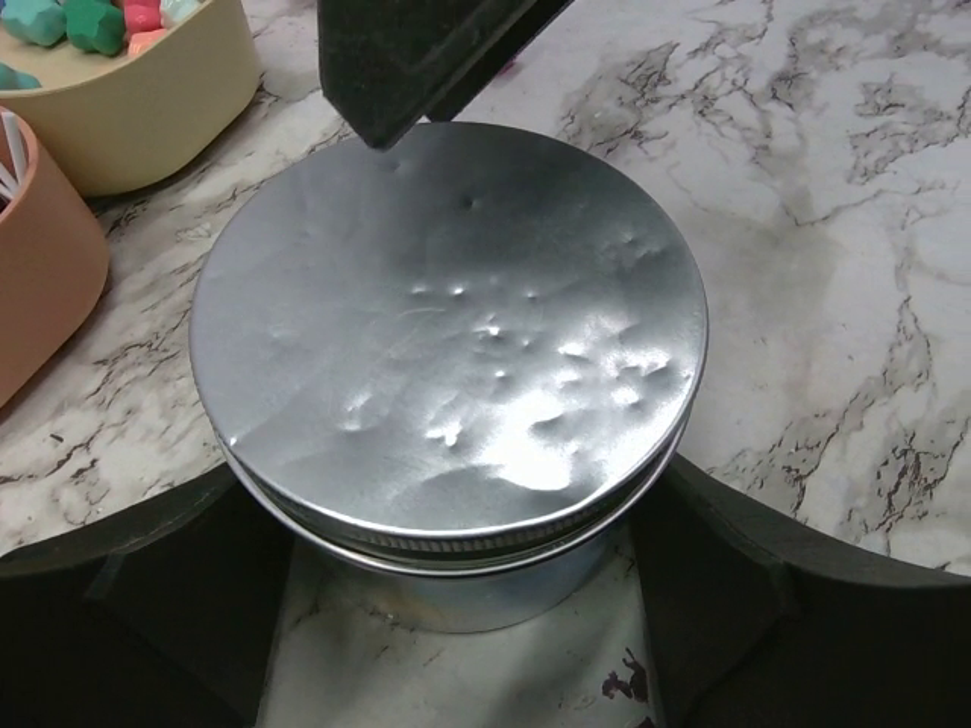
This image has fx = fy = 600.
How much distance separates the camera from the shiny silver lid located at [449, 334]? About 91 mm.
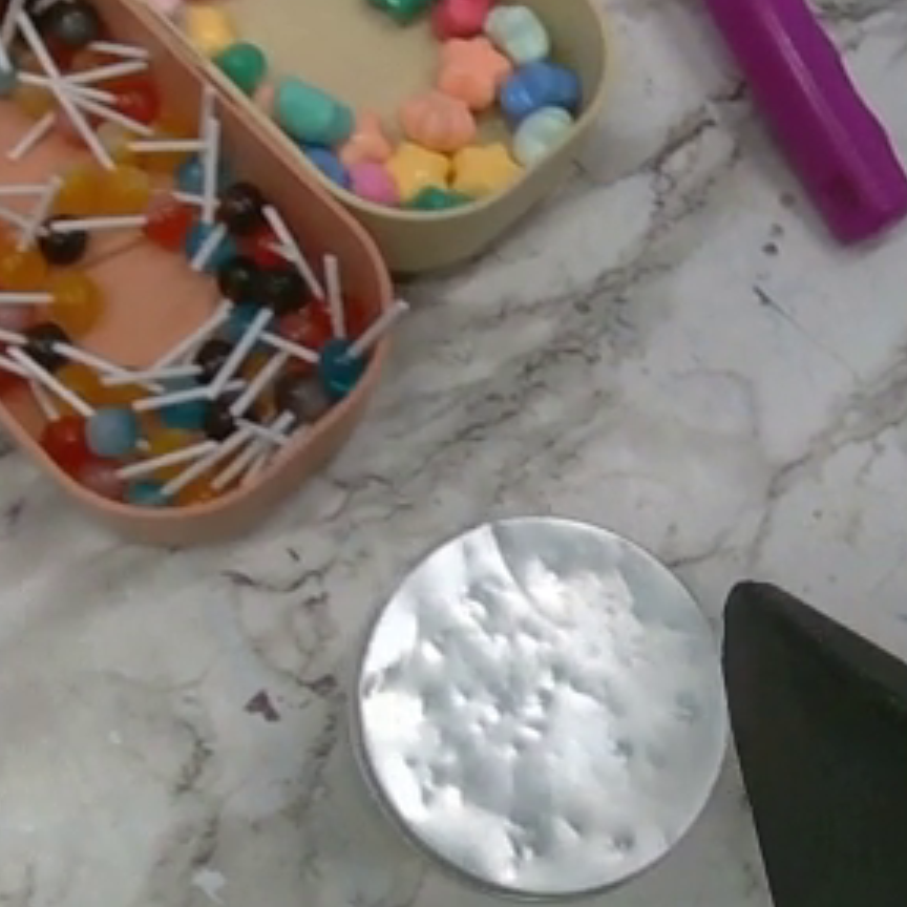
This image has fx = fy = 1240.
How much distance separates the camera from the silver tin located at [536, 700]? About 269 mm.
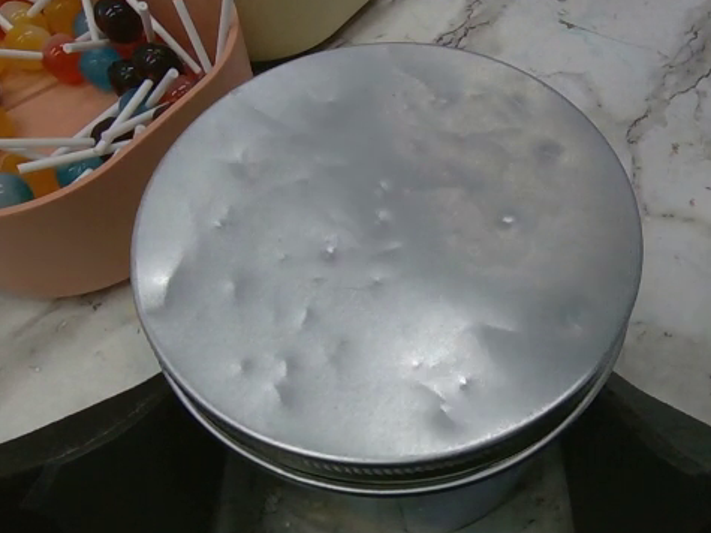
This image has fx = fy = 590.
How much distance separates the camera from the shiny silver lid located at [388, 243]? About 92 mm.
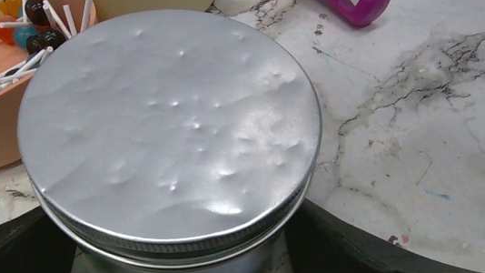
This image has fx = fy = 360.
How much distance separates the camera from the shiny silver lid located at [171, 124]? About 92 mm.
